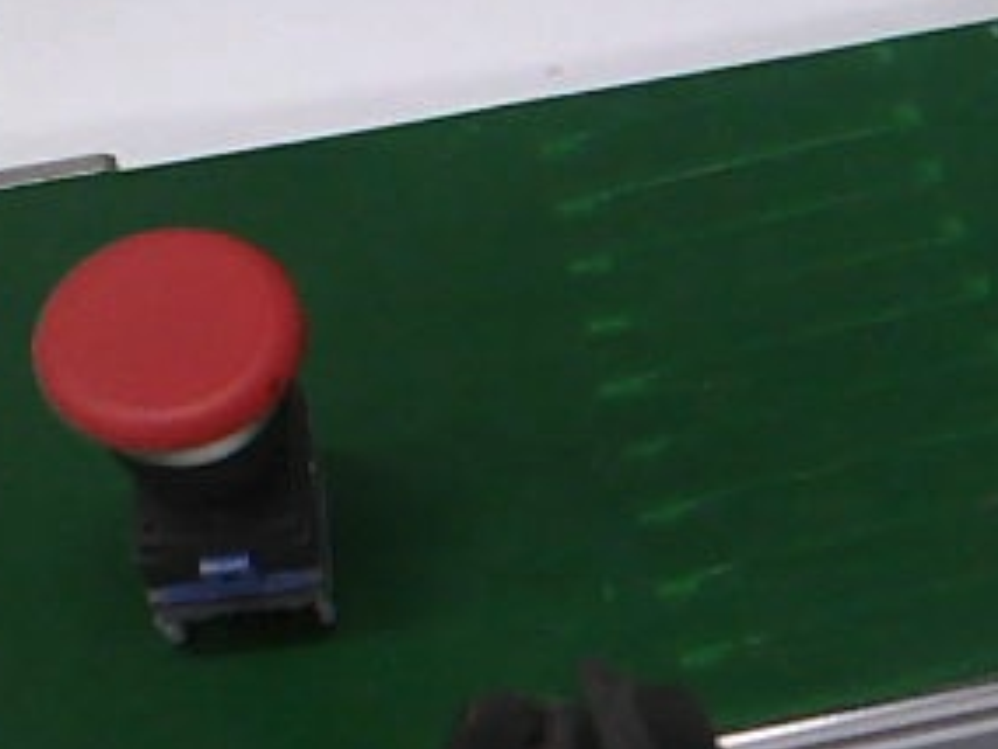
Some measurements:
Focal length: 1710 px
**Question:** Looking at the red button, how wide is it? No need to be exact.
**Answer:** 39mm

